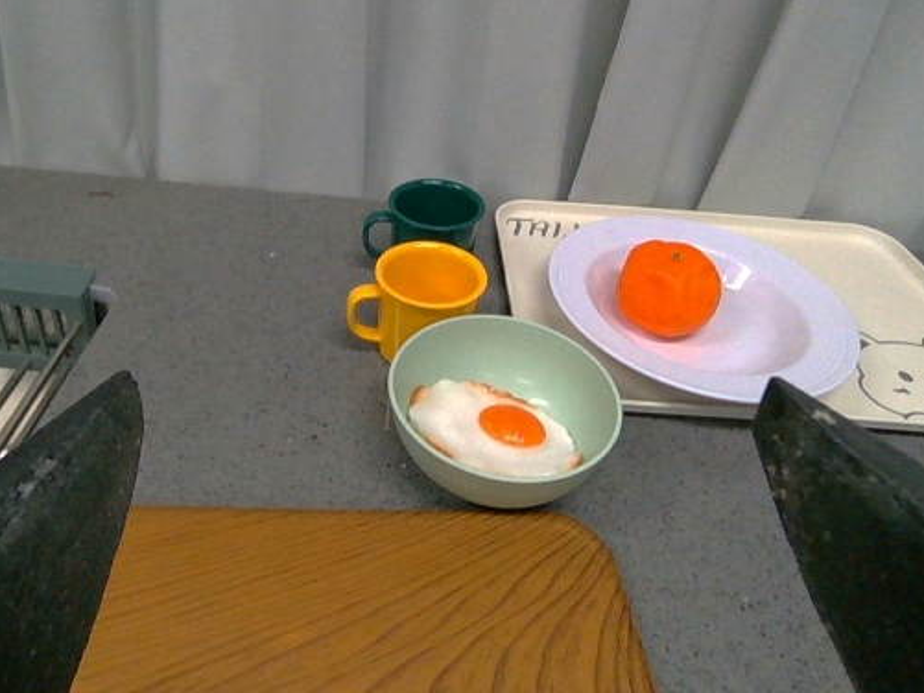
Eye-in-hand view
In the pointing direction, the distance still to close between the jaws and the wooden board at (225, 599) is 14.8 centimeters.
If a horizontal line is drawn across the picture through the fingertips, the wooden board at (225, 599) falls below it.
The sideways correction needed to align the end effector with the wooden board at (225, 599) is 8.1 centimeters to the left.
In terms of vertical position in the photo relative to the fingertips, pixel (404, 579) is further down.
